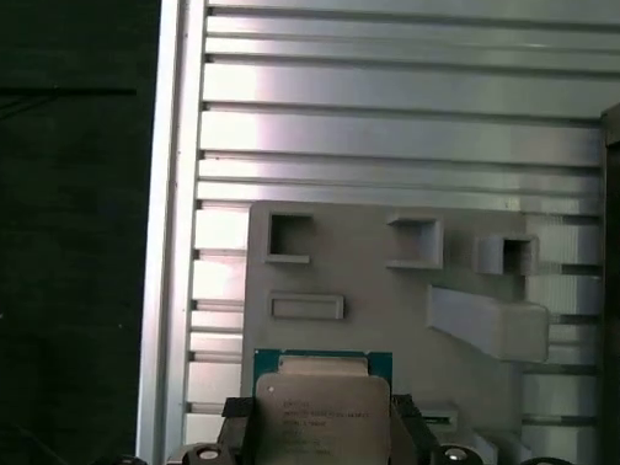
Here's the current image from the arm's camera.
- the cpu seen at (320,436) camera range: 0.153 m
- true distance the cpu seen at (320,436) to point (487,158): 0.308 m
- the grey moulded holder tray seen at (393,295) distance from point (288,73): 0.197 m
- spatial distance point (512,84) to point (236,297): 0.282 m
